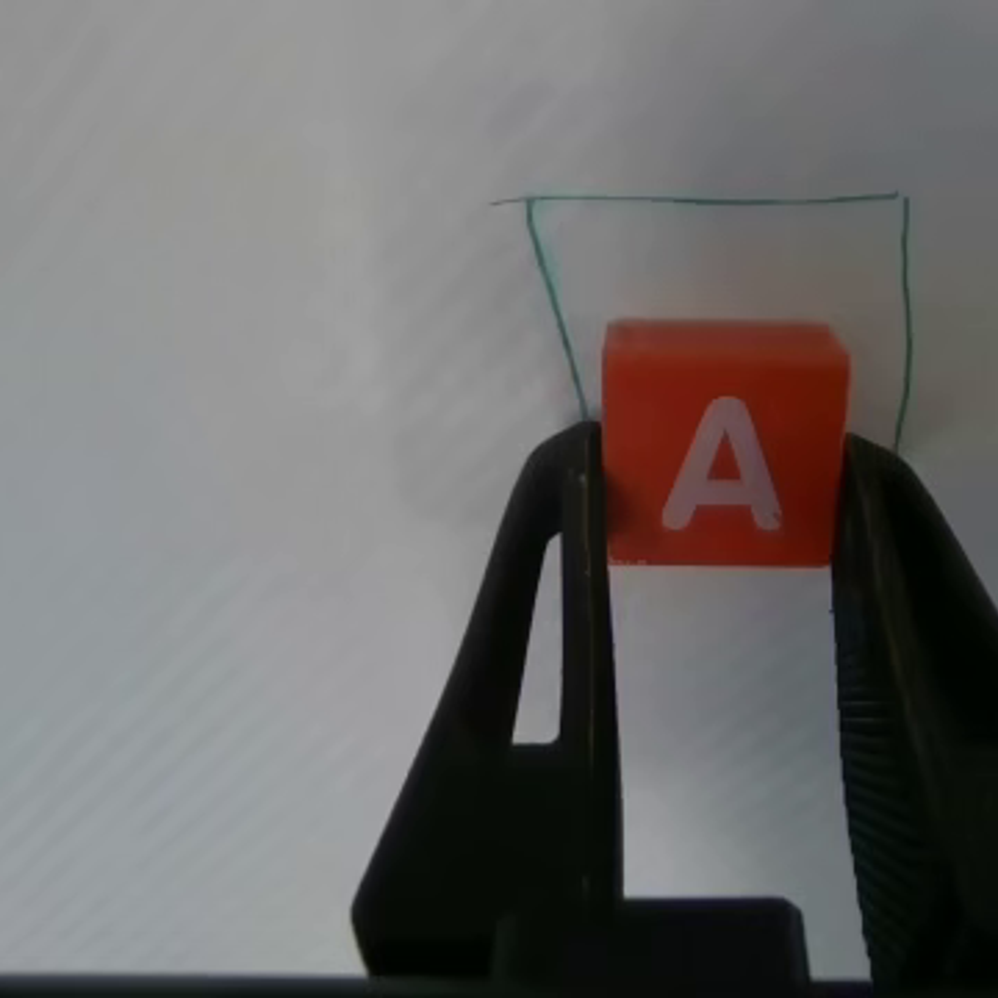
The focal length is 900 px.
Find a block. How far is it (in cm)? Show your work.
Pixel: (722, 389)
Opposite edges: (602, 442), (841, 442)
Span in the image = 841 - 602 = 239 px
Real span: about 2.9 cm
Depth = focal length * real span / span in the image = 900 * 2.9 / 239 = 10.9 cm
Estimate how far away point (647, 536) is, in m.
0.114
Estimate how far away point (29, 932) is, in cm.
17.2
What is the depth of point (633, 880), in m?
0.160
